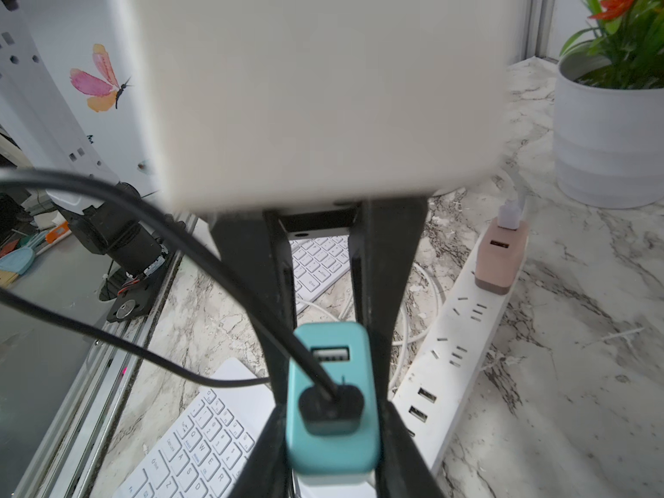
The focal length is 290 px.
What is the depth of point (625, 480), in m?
0.17
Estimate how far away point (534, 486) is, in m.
0.18
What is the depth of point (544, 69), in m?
0.51
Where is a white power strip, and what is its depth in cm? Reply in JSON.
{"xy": [437, 386], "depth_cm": 21.2}
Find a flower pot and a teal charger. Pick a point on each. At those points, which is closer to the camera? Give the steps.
Flower pot: at (631, 138), depth ≈ 23.0 cm
Teal charger: at (336, 458), depth ≈ 7.2 cm
Compare the depths: 7.2 < 23.0
Closer: teal charger
